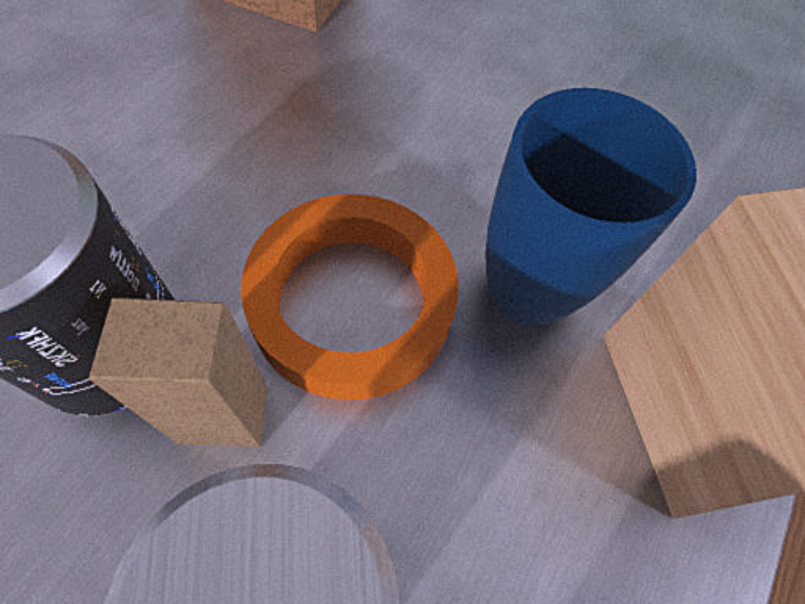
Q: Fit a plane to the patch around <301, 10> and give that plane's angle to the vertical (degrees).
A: 0 deg
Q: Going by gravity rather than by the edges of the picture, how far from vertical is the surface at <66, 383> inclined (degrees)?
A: 0 deg
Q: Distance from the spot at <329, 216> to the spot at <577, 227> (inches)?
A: 5 inches
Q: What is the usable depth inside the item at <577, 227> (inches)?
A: 4 inches
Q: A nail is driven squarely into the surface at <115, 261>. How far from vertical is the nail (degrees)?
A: 90 deg
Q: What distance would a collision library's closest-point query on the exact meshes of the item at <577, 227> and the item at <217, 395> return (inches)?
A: 4 inches
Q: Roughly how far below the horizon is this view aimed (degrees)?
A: 63 deg
